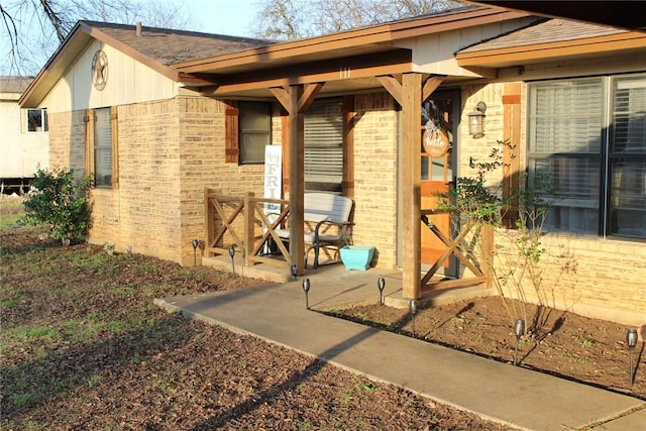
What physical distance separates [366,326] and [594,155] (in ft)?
9.76

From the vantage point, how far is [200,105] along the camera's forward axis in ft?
39.6

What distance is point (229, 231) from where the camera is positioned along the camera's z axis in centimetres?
1188

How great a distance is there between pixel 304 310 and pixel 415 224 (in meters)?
1.52

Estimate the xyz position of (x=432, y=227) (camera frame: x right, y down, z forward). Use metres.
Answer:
(1.20, 0.13, 8.40)

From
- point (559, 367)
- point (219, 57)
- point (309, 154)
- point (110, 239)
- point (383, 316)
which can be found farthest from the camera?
point (110, 239)

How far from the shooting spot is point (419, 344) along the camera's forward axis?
6.88 metres

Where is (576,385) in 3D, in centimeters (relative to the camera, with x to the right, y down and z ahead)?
(190, 127, 573)

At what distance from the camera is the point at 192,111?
11969 millimetres

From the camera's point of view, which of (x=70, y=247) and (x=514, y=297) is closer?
(x=514, y=297)

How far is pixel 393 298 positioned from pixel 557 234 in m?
1.94

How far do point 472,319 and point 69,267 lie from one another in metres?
6.98

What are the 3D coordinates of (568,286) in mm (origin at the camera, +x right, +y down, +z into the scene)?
(2655, 763, 8250)

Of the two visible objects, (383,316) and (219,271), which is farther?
(219,271)

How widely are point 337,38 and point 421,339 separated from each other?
3.36 meters

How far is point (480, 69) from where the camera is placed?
8547mm

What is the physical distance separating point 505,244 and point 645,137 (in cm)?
205

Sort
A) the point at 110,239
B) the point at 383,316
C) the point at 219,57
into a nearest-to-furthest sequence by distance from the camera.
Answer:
the point at 383,316 → the point at 219,57 → the point at 110,239

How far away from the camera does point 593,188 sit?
26.3 feet

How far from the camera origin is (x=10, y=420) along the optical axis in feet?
17.9

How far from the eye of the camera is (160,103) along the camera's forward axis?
1231 centimetres

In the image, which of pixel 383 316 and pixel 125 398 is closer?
pixel 125 398

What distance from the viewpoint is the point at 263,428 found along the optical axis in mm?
5062
